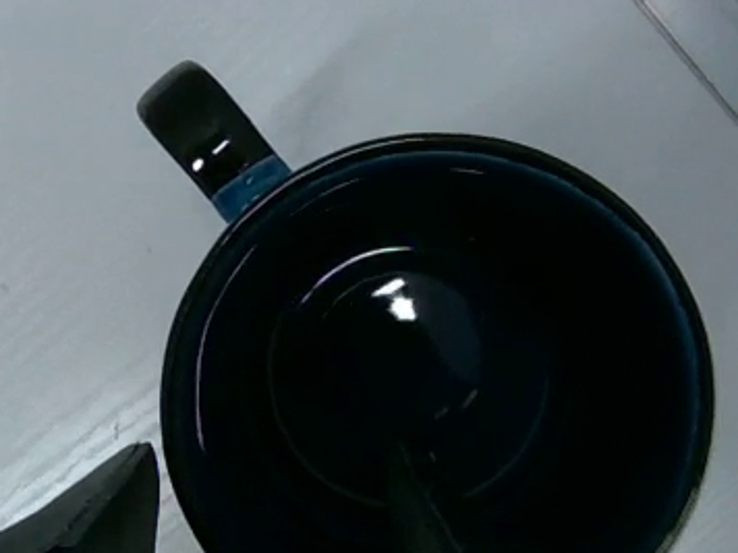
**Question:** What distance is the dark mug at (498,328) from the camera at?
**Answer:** 16.6 cm

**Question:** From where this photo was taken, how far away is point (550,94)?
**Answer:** 22.1 cm

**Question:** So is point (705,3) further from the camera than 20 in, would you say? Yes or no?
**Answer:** No

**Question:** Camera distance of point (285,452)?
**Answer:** 16.3 cm

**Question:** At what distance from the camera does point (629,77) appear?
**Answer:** 22.2 cm

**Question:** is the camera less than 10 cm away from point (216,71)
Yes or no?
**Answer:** No

